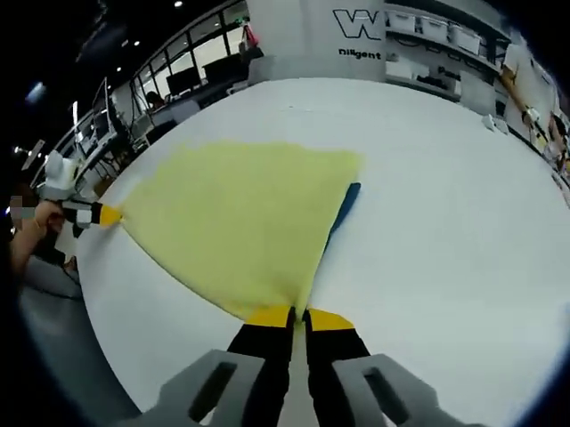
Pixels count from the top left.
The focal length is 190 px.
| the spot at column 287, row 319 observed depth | 9.3 cm |
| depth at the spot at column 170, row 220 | 20.6 cm |
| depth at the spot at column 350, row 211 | 17.8 cm |
